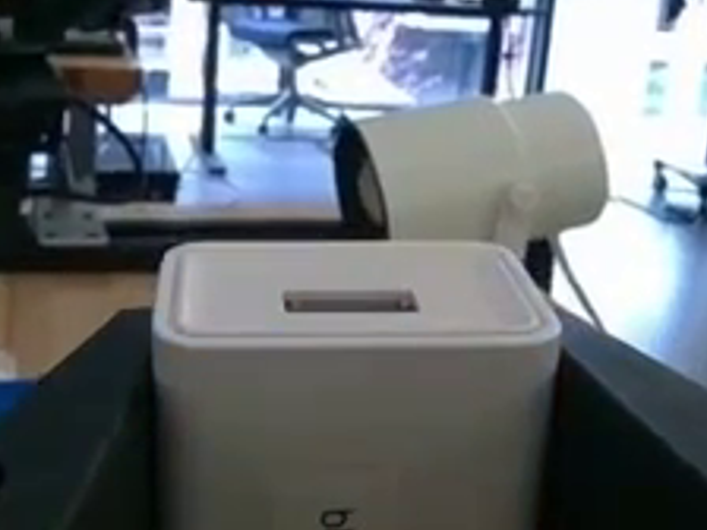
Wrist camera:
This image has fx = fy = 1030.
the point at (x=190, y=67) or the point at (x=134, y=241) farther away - The point at (x=190, y=67).
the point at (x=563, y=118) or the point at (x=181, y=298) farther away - The point at (x=563, y=118).
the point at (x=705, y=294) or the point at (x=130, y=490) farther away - The point at (x=705, y=294).
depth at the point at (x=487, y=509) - 9.5 cm.
